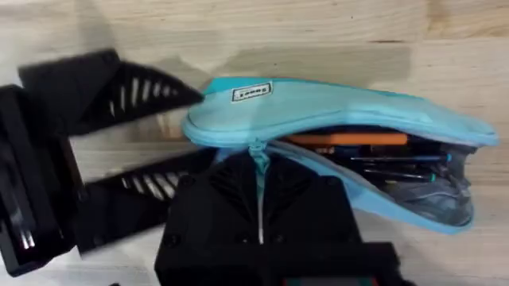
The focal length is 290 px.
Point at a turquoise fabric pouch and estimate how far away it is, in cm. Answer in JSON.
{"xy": [255, 110], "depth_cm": 21.2}
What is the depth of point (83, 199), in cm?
16.0
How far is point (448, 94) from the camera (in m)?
0.266
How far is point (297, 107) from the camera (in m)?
0.198
